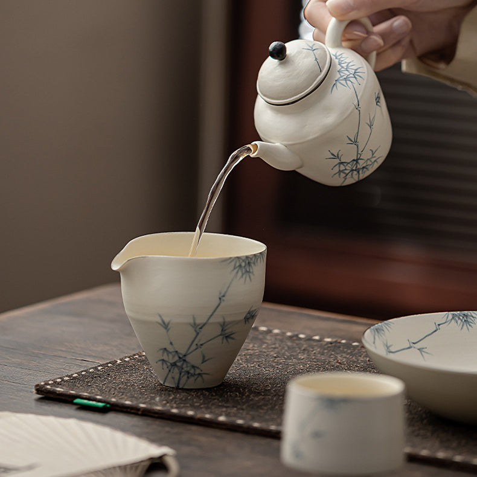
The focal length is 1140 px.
For this image, determine the depth of the spot at [78, 386].
[1] 186.0 centimeters [2] 110.8 centimeters [3] 65.9 centimeters
=> [3] 65.9 centimeters
I'd like to know the distance between the spot at [333, 161] and the teapot lid at [293, 71].
[1] 6.4 centimeters [2] 3.9 centimeters
=> [1] 6.4 centimeters
Which one is more in the foreground, the teapot lid or the spot at [104, 333]?
[1] the teapot lid [2] the spot at [104, 333]
=> [1] the teapot lid
